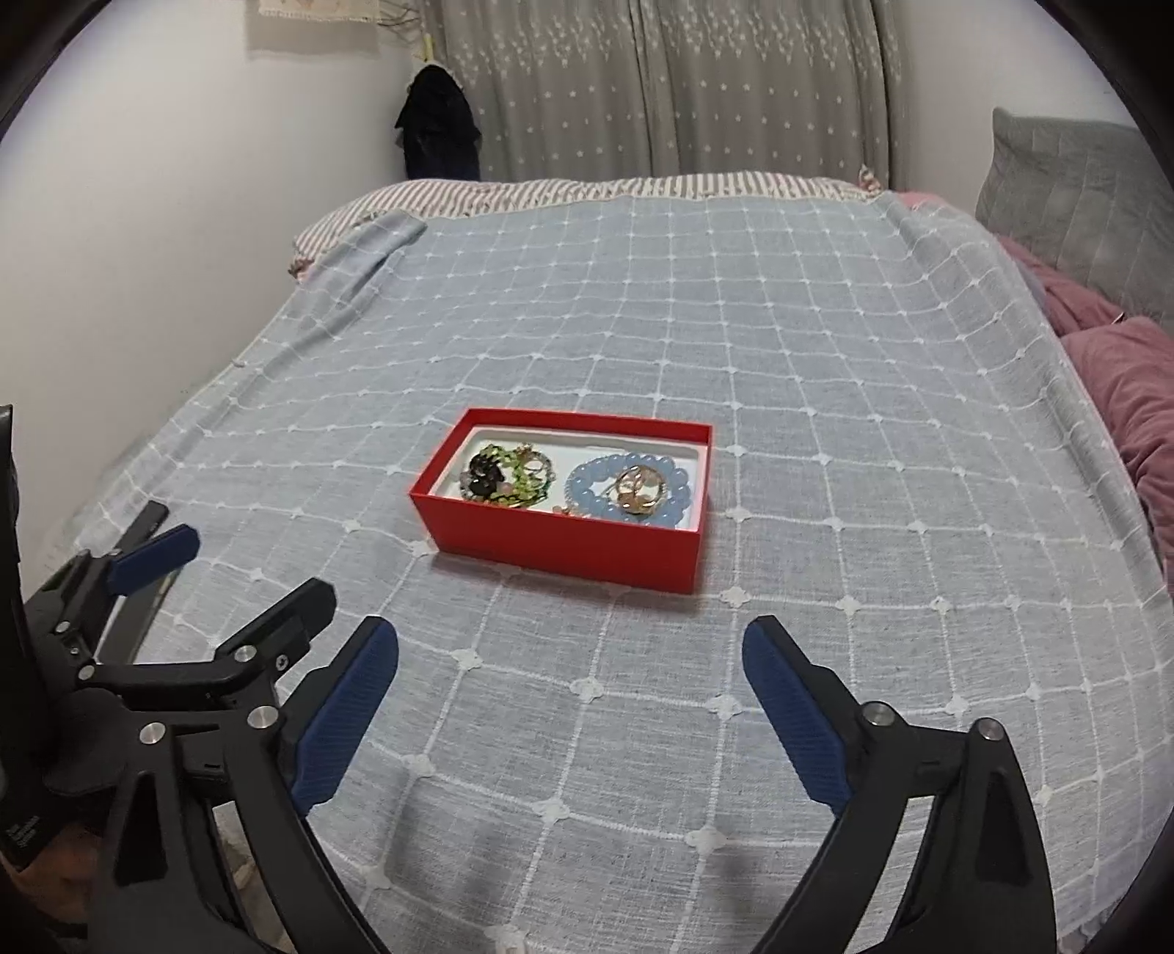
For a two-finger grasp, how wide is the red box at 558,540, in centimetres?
Close to 11.1 cm.
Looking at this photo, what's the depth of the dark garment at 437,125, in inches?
69.0 in.
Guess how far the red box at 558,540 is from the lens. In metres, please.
Maybe 0.255 m.
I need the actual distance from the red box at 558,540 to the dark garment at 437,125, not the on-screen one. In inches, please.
My estimate is 103.3 in.
